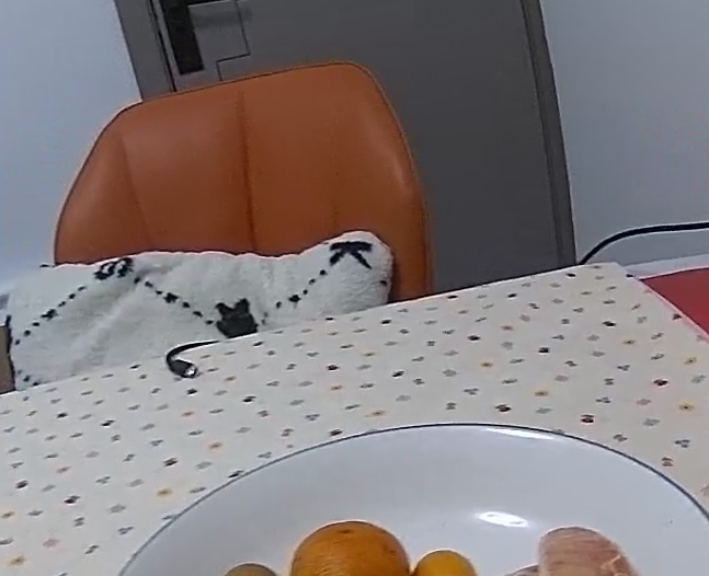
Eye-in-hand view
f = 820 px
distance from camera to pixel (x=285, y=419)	0.448 metres
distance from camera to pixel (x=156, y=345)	0.888 metres
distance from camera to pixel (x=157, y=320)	0.894 metres
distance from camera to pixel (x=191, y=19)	1.646 metres
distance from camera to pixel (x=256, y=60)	1.694 metres
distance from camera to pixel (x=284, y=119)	0.992 metres
